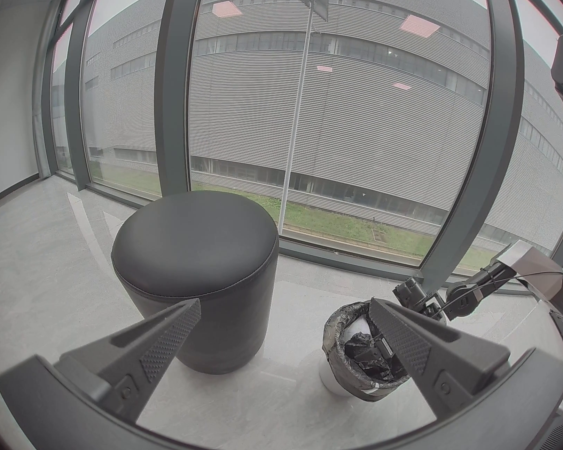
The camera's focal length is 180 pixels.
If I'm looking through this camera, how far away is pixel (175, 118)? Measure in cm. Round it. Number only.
70
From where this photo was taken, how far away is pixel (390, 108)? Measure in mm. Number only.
564
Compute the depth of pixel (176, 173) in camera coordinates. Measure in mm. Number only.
839
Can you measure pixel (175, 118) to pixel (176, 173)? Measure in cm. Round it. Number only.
28
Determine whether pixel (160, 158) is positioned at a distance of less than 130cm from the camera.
Yep
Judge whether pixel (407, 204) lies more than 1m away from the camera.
Nope
